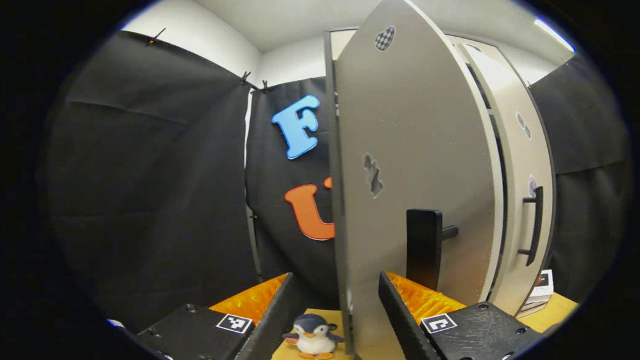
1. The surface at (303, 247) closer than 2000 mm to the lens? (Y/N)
Y
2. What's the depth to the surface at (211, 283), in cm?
Roughly 65 cm from the viewpoint.
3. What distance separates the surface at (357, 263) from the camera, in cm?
About 28 cm from the camera.
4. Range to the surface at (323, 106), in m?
0.94 m or so.
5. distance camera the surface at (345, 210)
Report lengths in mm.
I'd estimate 322 mm.
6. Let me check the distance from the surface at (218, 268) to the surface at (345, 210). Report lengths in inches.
Somewhere around 29 in.
